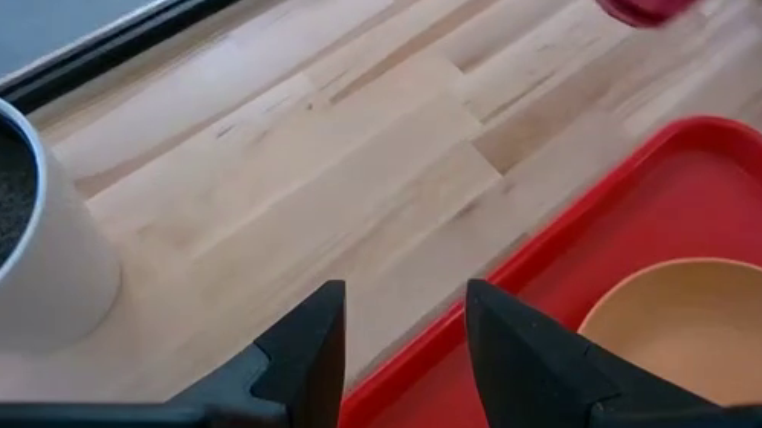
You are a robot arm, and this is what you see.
Input: I'd like to know the vertical offset, gripper frame, from my fingers' line to the white plant pot at [43, 303]. Report lengths in m.
Output: 0.072 down
Input: lateral offset of the white plant pot at [43, 303] from the end effector's fingertips. Report lengths in m.
Output: 0.178 left
Input: Estimate the distance from the camera to the white plant pot at [43, 303]. Report lengths in m. Leave out the unit.
Output: 0.253
